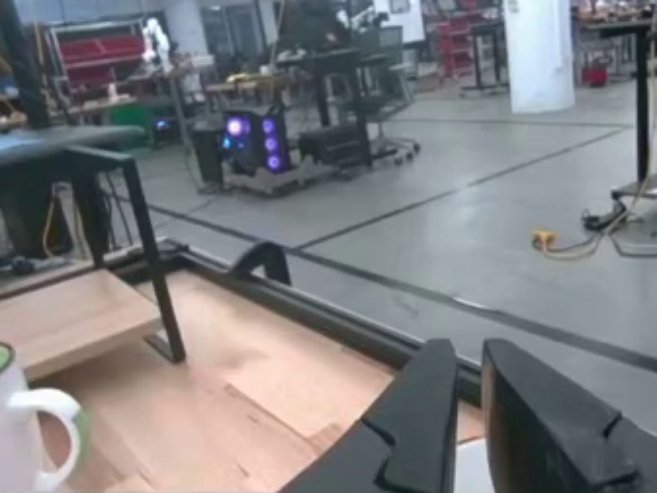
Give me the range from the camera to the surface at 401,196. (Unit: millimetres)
4335 millimetres
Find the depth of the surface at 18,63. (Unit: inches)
59 inches
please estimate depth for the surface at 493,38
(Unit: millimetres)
5926 millimetres
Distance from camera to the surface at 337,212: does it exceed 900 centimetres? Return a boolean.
False
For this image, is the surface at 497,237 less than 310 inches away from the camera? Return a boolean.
True
